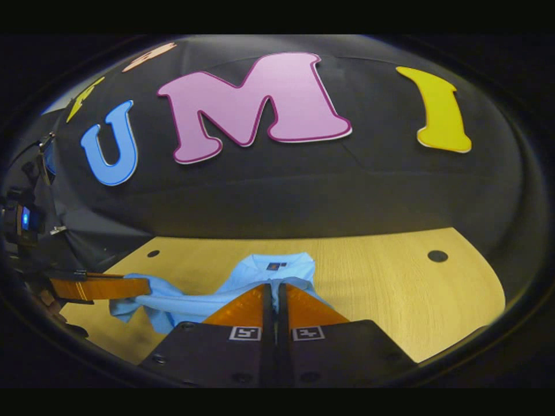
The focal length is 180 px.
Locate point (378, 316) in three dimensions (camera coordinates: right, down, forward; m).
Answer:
(0.180, 0.207, 0.201)

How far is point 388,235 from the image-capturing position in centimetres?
44.2

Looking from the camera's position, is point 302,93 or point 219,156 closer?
point 302,93

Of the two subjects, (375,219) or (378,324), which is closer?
(378,324)

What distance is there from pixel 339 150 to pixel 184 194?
1.360 feet

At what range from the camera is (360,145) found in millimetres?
307

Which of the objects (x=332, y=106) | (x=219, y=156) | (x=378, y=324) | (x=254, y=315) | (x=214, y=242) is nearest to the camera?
(x=254, y=315)

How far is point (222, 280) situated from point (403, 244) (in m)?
0.50

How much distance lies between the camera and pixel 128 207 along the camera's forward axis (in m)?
0.48

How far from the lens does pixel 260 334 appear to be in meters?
0.06

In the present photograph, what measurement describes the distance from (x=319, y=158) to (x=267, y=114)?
147 millimetres

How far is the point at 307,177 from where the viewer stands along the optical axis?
0.38 metres

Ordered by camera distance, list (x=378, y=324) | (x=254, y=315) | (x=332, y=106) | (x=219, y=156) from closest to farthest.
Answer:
(x=254, y=315)
(x=378, y=324)
(x=332, y=106)
(x=219, y=156)

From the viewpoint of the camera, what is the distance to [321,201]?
413mm

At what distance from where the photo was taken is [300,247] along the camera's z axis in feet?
1.58

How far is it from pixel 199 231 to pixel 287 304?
0.53m

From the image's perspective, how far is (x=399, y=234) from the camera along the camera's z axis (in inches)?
16.89

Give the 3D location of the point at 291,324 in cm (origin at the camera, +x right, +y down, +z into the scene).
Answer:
(0.8, 7.0, 7.3)

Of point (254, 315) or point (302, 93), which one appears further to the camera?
point (302, 93)

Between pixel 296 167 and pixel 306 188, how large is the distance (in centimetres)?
6.3

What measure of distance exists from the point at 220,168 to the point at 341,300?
1.332 feet

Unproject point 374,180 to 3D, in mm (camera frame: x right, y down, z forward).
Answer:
(223, -76, 352)

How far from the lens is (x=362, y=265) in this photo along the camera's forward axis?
353 mm
